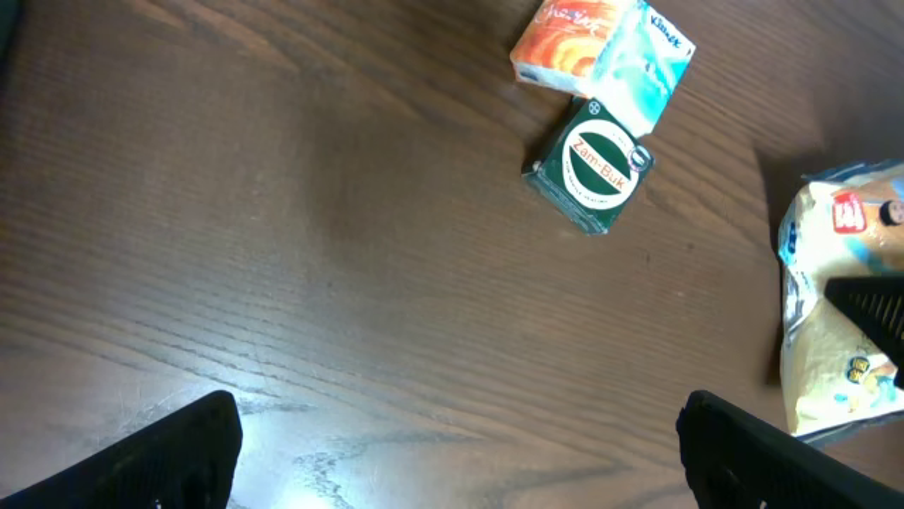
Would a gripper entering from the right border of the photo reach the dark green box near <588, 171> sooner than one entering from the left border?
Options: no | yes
yes
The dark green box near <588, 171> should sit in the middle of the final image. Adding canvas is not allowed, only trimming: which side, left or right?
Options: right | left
left
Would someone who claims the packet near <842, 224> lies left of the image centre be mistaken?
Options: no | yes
yes
